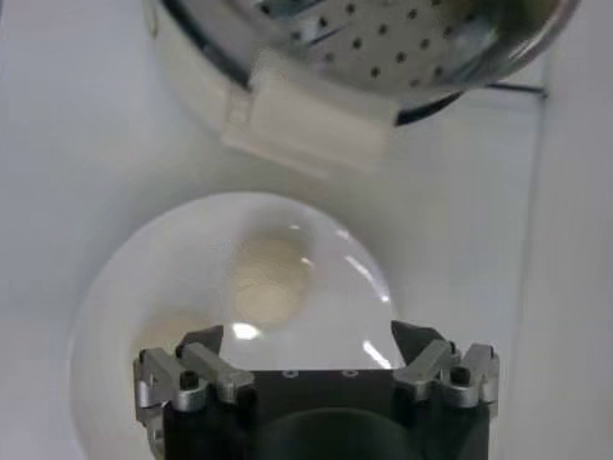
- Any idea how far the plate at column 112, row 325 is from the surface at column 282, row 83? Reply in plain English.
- Around 25.9 cm.
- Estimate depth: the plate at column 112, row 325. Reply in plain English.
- I'd estimate 34.7 cm.
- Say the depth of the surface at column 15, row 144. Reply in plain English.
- It's about 34.2 cm away.
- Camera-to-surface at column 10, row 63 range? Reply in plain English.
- Close to 34.5 cm.
